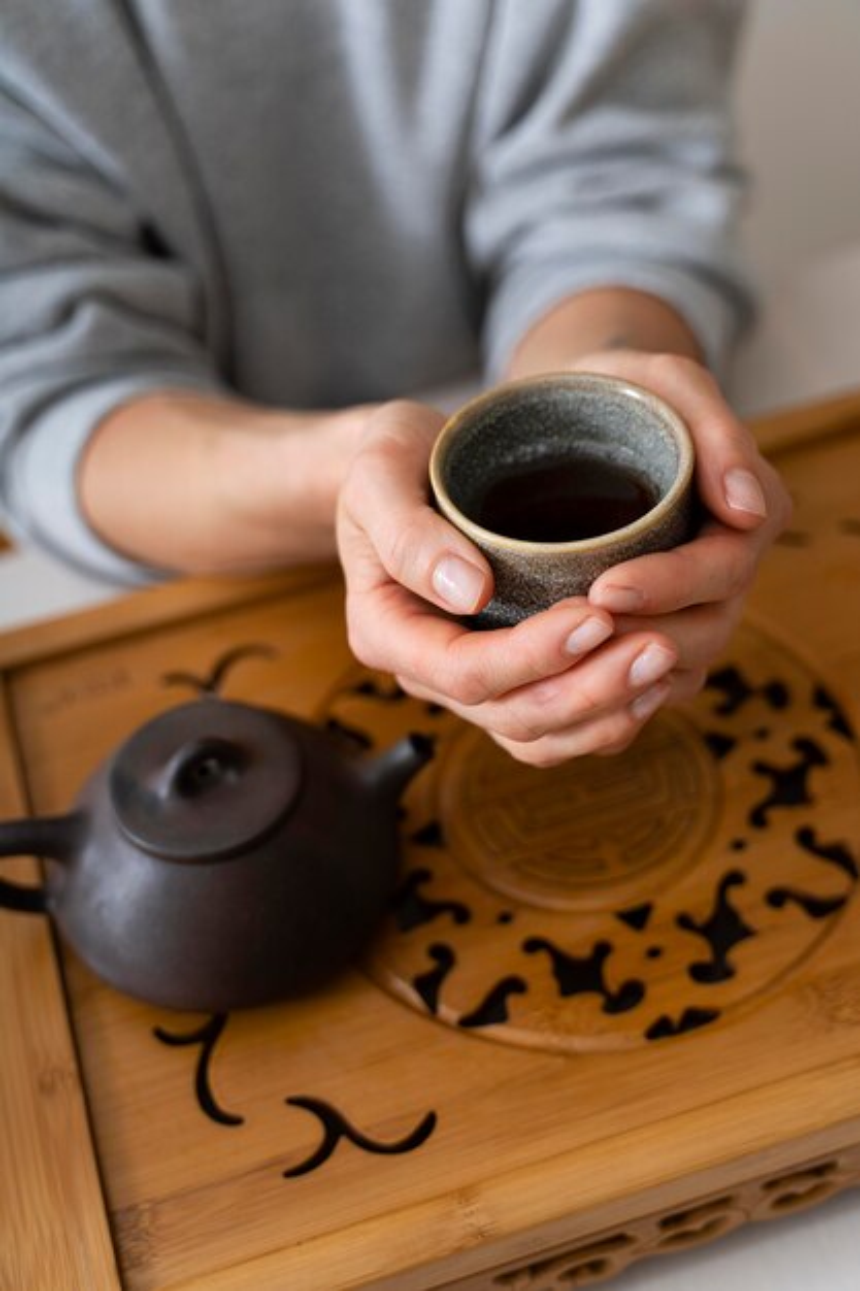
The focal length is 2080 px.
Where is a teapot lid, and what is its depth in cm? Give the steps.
Location: (205, 780)
Edges: (114, 811), (298, 747)
Size in the image = √((298 − 114)² + (811 − 747)²) = 195 px
Real size ≈ 6.1 cm
Depth = focal length × real size ÷ size in the image = 2080 × 6.1 ÷ 195 = 65.1 cm
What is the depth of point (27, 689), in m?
0.77
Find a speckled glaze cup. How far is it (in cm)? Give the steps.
Location: (557, 444)
Edges: (454, 524), (685, 427)
Size in the image = √((685 − 454)² + (524 − 427)²) = 251 px
Real size ≈ 7.4 cm
Depth = focal length × real size ÷ size in the image = 2080 × 7.4 ÷ 251 = 61.3 cm
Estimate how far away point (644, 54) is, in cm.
82.8
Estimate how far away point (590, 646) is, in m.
0.58
